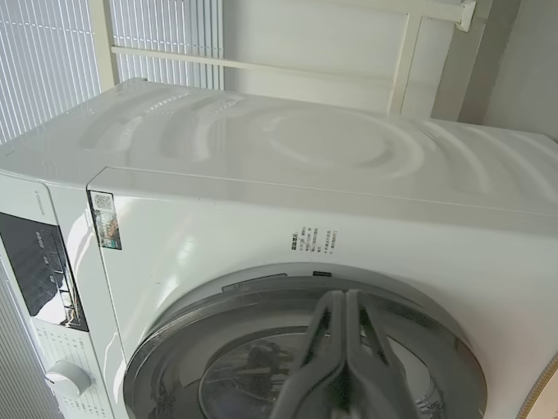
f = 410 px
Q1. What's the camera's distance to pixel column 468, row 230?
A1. 394 mm.

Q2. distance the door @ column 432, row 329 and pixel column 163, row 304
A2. 306 mm.

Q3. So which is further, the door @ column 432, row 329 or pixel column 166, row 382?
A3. Pixel column 166, row 382.

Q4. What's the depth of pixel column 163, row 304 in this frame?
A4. 479 mm.

